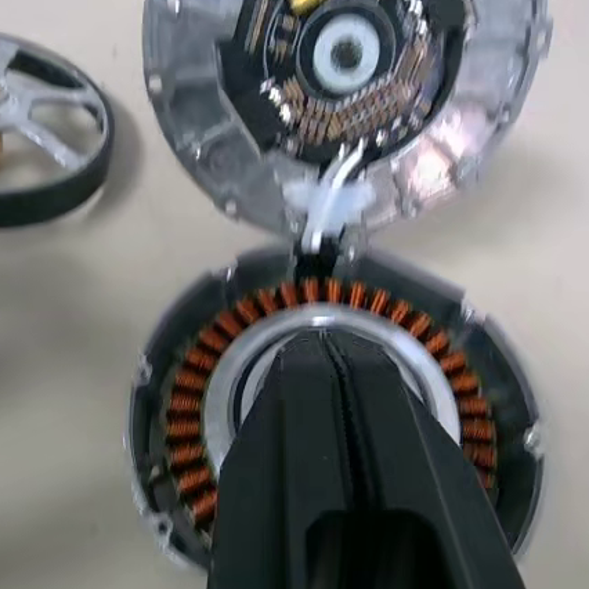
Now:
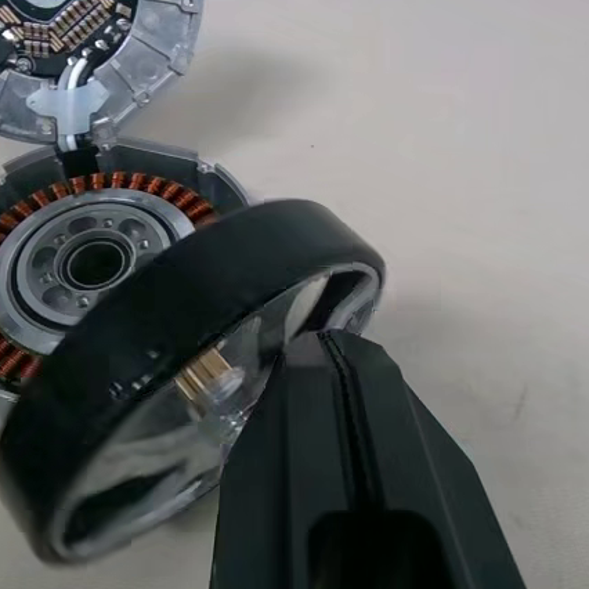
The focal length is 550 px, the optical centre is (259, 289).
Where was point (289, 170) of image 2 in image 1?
[535, 306]
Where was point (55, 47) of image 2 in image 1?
[333, 133]
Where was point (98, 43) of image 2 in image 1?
[380, 135]
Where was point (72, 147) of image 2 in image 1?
[315, 249]
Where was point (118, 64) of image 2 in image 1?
[397, 164]
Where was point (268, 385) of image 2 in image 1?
on the gripper
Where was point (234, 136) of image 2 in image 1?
[471, 244]
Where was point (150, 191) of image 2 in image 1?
[395, 319]
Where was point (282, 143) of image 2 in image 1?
[528, 267]
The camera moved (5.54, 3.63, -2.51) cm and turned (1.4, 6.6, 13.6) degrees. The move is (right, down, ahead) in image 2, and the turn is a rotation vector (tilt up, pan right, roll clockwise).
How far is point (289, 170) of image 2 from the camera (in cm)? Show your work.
Same point in image 1: (535, 306)
Lens distortion: small
Corrected for the turn = (535, 306) rotated by (-1.4, -6.6, -13.6) degrees = (458, 263)
Parallax in x = 458 - 289 = 169 px
Pixels from centre = 458 - 259 = 199 px
Depth = (focal length * move right - pixels from centre * move ahead) / parallax = (550 * 5.54 - 199 * (-2.51)) / 169 = (3047 - (-499.49)) / 169 = 3546.49 / 169 = 21.0 cm
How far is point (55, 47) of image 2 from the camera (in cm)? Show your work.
Same point in image 1: (333, 133)
Lens distortion: small
Corrected for the turn = (333, 133) rotated by (-1.4, -6.6, -13.6) degrees = (233, 143)
Parallax in x = 233 - 55 = 178 px
Pixels from centre = 233 - 259 = -26 px
Depth = (focal length * move right - pixels from centre * move ahead) / parallax = (550 * 5.54 - (-26) * (-2.51)) / 178 = (3047 - 65.26) / 178 = 2981.74 / 178 = 16.8 cm
